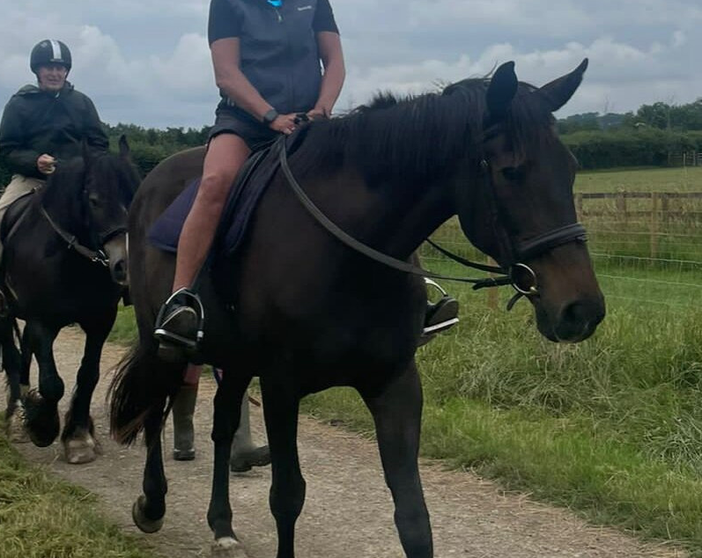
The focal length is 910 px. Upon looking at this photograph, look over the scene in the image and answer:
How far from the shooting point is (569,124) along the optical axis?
387 cm

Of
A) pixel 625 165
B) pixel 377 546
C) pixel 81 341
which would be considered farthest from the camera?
pixel 625 165

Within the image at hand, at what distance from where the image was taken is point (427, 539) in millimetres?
3562

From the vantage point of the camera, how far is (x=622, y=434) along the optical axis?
664cm

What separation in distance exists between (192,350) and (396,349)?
1.11 metres

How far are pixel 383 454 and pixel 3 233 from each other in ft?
15.9

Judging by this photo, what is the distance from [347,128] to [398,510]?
1.56 m

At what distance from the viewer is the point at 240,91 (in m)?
4.13

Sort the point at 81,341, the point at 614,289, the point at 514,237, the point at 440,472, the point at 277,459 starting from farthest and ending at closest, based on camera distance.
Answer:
the point at 614,289, the point at 81,341, the point at 440,472, the point at 277,459, the point at 514,237

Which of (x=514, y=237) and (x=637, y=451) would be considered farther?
(x=637, y=451)

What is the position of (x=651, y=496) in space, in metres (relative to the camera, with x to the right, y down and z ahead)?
(1.71, 1.24, 5.16)

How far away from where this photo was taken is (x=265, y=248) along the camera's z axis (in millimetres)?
3787

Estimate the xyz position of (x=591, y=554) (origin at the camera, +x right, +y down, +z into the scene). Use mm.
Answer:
(1246, 1431, 4685)

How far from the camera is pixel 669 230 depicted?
16.8 metres

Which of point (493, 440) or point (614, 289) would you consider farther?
point (614, 289)

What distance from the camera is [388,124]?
3.48 metres

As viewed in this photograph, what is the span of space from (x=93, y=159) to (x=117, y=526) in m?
2.81

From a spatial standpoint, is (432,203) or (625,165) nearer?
(432,203)

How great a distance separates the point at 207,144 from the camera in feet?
14.6

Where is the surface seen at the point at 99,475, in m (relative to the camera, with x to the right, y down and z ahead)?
(-1.74, 1.37, 6.28)

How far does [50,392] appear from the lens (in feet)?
21.4

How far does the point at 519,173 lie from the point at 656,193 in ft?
53.9

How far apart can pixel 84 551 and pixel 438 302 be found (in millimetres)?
2077
